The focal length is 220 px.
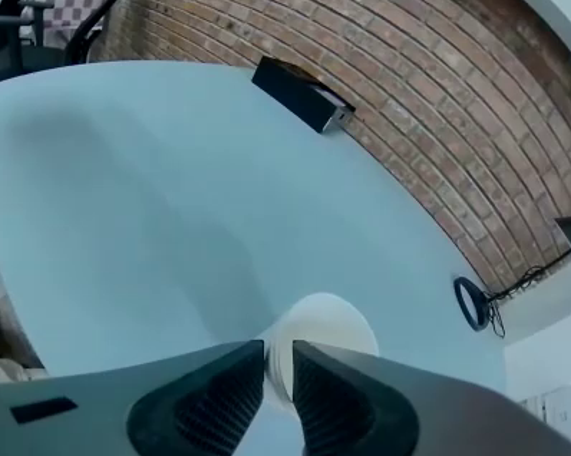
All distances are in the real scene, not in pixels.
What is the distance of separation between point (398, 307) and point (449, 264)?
353 mm

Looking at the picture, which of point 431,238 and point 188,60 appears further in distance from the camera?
point 188,60

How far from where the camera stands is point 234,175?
0.957 feet

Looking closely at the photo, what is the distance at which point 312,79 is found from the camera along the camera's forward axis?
60.1 centimetres

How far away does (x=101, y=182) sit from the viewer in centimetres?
18.5

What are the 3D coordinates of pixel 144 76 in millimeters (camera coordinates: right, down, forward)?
(-274, -301, 332)

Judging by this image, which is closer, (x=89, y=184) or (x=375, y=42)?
(x=89, y=184)

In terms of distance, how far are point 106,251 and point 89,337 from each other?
7.4 cm

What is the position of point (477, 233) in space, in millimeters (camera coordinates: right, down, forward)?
(638, 12, 592)

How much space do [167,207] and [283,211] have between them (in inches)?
5.88

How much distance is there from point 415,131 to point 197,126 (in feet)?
2.010

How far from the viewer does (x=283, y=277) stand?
23.6 cm

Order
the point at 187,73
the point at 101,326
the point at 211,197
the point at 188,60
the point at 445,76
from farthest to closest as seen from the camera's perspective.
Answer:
the point at 188,60, the point at 445,76, the point at 187,73, the point at 211,197, the point at 101,326

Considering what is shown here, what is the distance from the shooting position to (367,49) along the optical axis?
1.760 feet

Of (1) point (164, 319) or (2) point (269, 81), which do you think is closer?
(1) point (164, 319)

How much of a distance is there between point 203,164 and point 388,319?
33.5cm

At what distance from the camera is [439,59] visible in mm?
453

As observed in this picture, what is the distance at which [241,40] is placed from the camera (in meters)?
0.700

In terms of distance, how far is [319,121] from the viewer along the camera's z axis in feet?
1.697

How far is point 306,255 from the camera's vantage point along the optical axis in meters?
0.272

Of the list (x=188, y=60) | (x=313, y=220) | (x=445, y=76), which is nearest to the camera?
(x=313, y=220)

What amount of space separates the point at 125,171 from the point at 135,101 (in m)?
0.171

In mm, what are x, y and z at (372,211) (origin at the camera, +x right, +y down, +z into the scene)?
(180, -35, 435)
